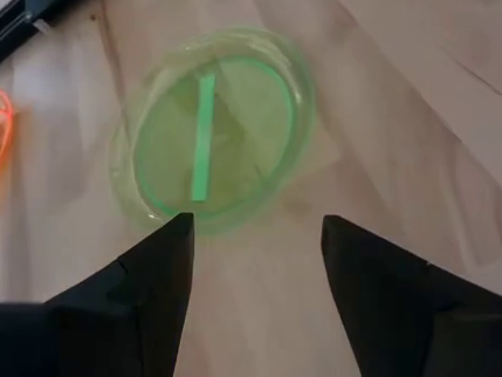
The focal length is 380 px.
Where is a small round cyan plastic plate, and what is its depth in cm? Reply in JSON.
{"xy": [213, 130], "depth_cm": 26.0}
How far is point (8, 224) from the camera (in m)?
0.329
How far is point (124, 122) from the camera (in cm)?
30.9
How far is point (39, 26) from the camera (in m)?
0.432
